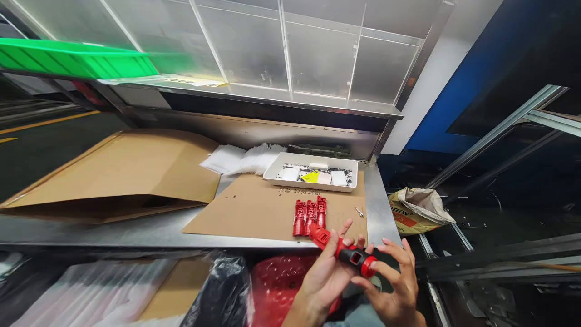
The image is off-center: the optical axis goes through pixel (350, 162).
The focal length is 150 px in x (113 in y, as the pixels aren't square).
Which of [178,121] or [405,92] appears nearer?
[405,92]

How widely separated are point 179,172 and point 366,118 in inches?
37.08

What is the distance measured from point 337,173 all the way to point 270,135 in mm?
424

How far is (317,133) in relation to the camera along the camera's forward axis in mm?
729

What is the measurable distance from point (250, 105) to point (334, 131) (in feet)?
2.52

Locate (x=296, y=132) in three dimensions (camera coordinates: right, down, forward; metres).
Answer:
(-0.265, -0.197, 0.732)

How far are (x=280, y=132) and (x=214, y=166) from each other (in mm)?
336

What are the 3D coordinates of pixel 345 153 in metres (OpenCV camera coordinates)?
(-0.021, -0.060, 0.781)

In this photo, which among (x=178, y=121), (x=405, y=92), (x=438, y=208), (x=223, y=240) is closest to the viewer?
(x=223, y=240)

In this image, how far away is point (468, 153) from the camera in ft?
2.43

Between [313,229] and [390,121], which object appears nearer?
[313,229]

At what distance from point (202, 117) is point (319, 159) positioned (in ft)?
2.02

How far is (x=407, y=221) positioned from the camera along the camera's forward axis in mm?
1038

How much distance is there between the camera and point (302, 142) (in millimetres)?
767

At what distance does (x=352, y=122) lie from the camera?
1.01 metres

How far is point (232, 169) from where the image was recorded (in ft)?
2.16

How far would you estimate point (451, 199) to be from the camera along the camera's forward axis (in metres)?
1.40

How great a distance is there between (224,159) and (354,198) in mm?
641

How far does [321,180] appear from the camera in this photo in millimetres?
659

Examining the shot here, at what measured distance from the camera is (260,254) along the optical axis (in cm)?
58.8

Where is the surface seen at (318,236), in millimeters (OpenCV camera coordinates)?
(-61, 190, 288)

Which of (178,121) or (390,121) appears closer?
(390,121)

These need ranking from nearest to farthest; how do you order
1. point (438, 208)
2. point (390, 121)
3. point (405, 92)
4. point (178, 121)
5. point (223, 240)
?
1. point (223, 240)
2. point (405, 92)
3. point (390, 121)
4. point (178, 121)
5. point (438, 208)
